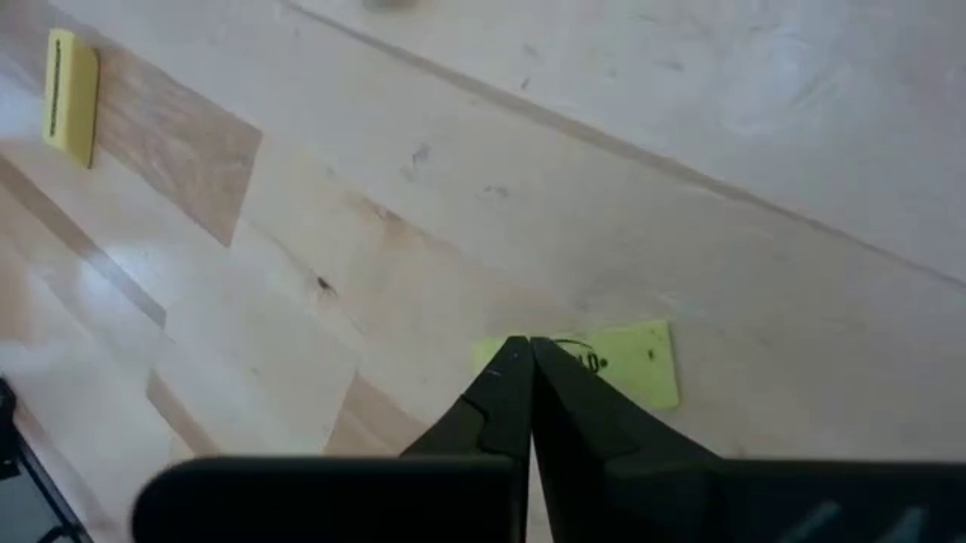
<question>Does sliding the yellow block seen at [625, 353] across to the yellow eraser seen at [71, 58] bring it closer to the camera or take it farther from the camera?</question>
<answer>farther</answer>
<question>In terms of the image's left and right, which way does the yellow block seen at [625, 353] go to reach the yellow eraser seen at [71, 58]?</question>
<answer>left</answer>
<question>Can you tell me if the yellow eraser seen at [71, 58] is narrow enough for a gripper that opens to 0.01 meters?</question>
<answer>No</answer>
